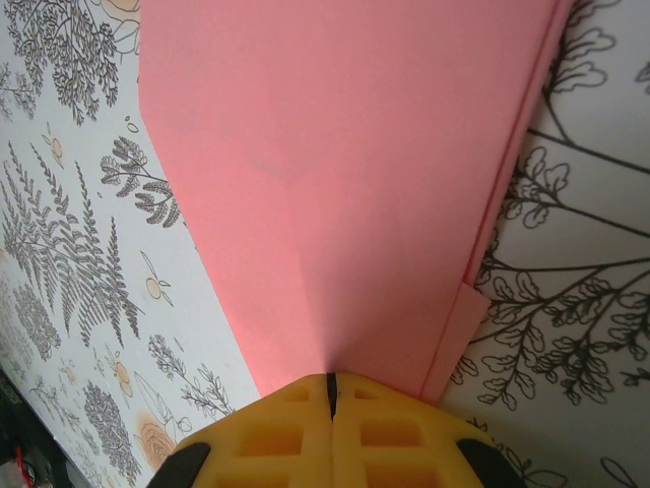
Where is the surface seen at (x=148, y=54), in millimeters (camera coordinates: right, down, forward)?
(-47, -50, 104)

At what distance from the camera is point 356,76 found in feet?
0.223

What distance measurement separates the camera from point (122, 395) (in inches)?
7.38

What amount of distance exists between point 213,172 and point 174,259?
3.9 centimetres

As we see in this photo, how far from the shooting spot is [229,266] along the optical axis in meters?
0.107

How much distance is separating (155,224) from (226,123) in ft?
0.167

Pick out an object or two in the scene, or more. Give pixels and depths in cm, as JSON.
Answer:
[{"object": "paper", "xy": [345, 173], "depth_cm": 7.5}]

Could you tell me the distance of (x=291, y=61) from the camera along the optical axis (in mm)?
76

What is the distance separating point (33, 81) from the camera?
153 mm

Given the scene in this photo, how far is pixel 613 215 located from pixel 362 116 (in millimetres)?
41

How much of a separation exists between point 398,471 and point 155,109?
0.342 ft

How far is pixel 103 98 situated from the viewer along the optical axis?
125 millimetres

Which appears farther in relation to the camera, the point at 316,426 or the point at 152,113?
the point at 152,113

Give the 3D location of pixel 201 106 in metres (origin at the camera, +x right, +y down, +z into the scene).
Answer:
(-0.031, -0.033, 0.096)

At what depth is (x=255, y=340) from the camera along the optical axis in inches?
4.27

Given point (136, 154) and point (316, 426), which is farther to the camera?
point (136, 154)

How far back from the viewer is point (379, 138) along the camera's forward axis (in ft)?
0.225
